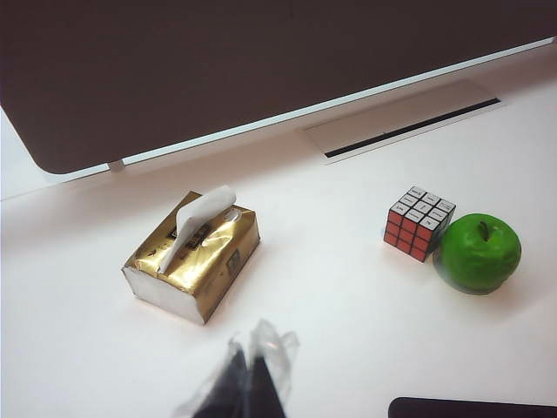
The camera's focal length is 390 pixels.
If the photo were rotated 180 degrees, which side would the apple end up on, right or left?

left

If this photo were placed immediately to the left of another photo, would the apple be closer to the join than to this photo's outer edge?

yes

